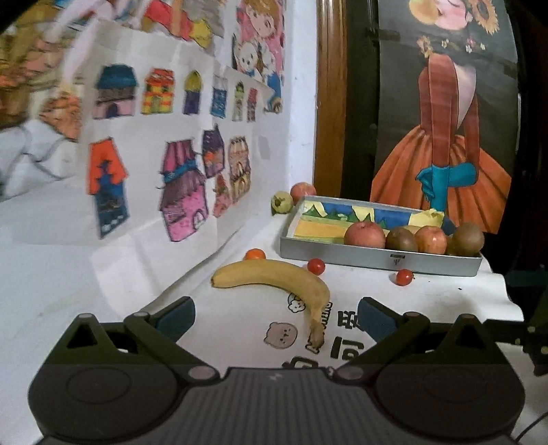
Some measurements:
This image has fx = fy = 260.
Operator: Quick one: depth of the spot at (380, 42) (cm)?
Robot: 62.5
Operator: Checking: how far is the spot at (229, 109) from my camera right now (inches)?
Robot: 13.1
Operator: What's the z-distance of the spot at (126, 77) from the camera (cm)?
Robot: 15.6
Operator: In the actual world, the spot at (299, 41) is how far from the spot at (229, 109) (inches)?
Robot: 16.5
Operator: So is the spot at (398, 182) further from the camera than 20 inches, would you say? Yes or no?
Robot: yes
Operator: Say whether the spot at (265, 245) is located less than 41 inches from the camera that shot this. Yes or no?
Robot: yes
